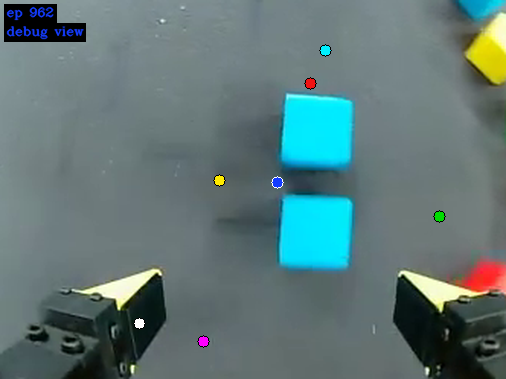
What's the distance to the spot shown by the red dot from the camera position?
17.0 centimeters.

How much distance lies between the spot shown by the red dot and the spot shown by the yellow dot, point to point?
7.3 centimeters.

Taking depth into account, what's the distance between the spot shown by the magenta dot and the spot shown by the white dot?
8.9 centimeters.

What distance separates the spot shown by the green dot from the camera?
16.0 centimeters.

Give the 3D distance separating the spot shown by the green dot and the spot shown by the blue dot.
9.5 centimeters.

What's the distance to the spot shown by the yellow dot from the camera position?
17.2 centimeters.

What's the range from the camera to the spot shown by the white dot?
9.1 centimeters.

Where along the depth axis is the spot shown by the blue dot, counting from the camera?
16.9 centimeters.

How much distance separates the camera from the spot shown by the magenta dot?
16.8 centimeters.

